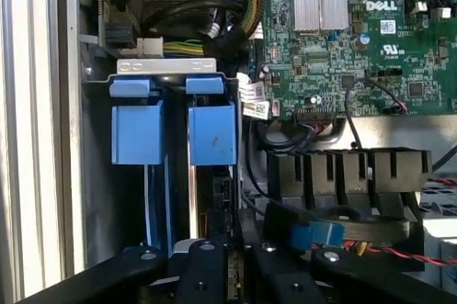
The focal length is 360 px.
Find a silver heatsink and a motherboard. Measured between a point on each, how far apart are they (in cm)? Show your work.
Silver heatsink: pixel (320, 5), depth ≈ 29.4 cm
Motherboard: pixel (388, 4), depth ≈ 30.5 cm
Gap in the image plane ≈ 6.2 cm
Depth gap = 30.5 − 29.4 = 1.1 cm
Total distance = √(gap in the image plane² + depth gap²) = √(6.2² + 1.1²) = 6.3 cm
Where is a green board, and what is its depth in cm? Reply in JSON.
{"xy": [310, 66], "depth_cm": 30.4}
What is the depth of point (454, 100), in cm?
30.6
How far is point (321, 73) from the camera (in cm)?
30.4
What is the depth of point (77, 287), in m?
0.086
